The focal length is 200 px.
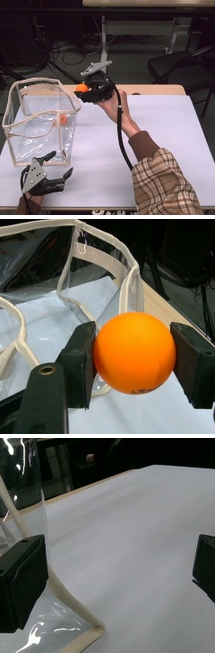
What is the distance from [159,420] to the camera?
30.0 cm

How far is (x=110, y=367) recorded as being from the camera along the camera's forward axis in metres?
0.083

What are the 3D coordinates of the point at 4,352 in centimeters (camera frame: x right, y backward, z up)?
(-8.7, -16.9, -2.2)

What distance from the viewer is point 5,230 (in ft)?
0.836

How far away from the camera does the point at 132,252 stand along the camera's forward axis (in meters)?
1.465

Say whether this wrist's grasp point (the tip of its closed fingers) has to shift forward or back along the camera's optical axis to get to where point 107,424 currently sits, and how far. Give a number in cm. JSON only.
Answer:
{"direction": "forward", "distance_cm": 18.1}

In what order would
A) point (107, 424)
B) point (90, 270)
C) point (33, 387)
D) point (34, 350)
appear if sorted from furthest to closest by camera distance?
point (90, 270), point (34, 350), point (107, 424), point (33, 387)

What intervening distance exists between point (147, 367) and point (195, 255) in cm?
156.2

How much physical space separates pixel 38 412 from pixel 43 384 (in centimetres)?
1.2

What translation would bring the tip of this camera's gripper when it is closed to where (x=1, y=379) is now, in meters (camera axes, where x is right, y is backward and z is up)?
(-0.113, -0.073, -0.043)

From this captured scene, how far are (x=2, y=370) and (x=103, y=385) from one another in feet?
0.621

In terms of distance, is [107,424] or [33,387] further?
[107,424]

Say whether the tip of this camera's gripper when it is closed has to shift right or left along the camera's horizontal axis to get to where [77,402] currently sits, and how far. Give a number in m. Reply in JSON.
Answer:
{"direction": "left", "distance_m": 0.026}

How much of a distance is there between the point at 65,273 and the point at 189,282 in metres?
1.403

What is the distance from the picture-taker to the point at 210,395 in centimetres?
7.3

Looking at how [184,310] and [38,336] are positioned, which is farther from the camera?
[184,310]

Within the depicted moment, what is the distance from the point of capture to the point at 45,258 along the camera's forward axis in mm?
327

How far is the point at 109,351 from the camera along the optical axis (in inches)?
3.28

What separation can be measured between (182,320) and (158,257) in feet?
4.259

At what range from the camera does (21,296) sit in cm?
35.6

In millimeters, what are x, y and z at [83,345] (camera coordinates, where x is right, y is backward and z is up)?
(-9, -78, -8)

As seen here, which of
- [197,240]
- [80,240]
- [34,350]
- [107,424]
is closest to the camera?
[107,424]

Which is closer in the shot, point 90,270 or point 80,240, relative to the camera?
point 80,240

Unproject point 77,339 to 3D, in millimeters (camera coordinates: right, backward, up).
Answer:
(-13, -84, -6)

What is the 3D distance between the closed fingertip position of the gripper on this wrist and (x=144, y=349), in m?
0.032

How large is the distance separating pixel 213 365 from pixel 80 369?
1.93 inches

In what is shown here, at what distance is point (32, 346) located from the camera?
0.373m
